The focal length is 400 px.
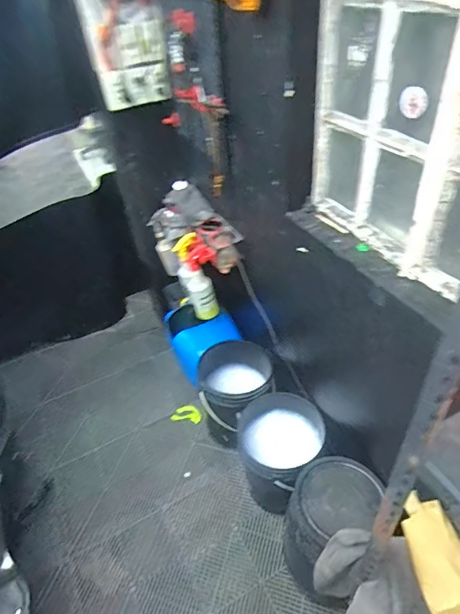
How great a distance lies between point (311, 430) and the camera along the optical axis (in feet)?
4.724

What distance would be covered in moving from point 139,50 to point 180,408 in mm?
1457

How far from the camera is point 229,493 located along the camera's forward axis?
61.53 inches

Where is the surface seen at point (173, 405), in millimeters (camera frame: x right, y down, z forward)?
(-270, 466, 1914)

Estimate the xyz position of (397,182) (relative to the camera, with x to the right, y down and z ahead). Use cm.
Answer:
(35.3, -26.2, 84.8)

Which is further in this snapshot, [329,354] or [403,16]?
[329,354]

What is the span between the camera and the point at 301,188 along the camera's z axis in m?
1.081

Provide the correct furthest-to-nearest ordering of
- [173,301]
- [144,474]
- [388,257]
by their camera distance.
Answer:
[173,301], [144,474], [388,257]

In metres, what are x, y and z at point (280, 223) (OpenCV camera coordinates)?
(0.145, -0.237, 1.151)

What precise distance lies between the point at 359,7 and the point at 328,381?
3.486ft

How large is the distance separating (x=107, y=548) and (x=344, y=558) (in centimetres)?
112.2

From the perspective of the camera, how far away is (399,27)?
2.292 feet

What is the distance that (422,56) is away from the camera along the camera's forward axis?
69.4cm

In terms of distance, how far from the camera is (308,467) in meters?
1.223

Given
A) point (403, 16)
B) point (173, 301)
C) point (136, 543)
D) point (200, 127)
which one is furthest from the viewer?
point (173, 301)

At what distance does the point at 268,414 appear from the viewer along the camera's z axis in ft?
4.856

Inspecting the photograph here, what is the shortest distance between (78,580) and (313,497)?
916mm

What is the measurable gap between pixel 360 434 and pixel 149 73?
1442mm

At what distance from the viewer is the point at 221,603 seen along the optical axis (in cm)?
132.4

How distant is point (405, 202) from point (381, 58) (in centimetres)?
27.7

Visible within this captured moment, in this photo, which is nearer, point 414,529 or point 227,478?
point 414,529

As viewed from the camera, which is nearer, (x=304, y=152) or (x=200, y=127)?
(x=304, y=152)

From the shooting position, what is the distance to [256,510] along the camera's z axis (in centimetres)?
149.7
